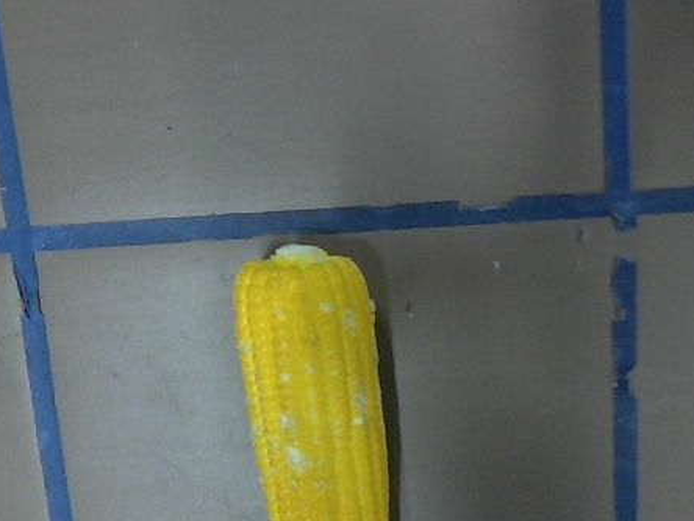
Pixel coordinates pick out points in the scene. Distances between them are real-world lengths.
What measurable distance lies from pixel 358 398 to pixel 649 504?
14.0 cm

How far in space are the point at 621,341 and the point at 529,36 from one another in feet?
0.407

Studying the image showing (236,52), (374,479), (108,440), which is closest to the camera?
(374,479)

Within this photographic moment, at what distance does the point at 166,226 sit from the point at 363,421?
11.1 cm

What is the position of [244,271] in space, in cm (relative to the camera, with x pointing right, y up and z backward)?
(-3.6, -0.4, -25.6)

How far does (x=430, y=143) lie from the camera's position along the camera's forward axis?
281 mm

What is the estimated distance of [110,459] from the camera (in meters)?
0.304

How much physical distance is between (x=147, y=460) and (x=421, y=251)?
144 millimetres

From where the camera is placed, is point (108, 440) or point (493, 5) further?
point (108, 440)

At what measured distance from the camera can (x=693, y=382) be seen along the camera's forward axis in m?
0.287

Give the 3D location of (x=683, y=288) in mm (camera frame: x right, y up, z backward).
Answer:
(133, -11, -282)

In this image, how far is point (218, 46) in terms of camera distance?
0.923 ft

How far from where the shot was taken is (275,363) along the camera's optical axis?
0.805 ft

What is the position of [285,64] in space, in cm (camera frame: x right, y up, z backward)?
(-2.3, 7.4, -28.1)

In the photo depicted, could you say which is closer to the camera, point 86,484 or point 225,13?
point 225,13

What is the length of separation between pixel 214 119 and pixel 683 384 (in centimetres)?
21.4

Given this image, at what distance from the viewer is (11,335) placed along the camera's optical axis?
30.0 centimetres

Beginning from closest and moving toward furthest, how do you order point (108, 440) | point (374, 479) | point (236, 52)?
point (374, 479) < point (236, 52) < point (108, 440)

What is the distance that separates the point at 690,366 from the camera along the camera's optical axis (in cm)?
28.6

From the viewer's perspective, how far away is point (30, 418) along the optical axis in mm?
304

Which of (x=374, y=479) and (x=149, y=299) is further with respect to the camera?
(x=149, y=299)

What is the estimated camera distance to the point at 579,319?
0.286 metres

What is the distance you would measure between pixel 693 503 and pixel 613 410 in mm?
54
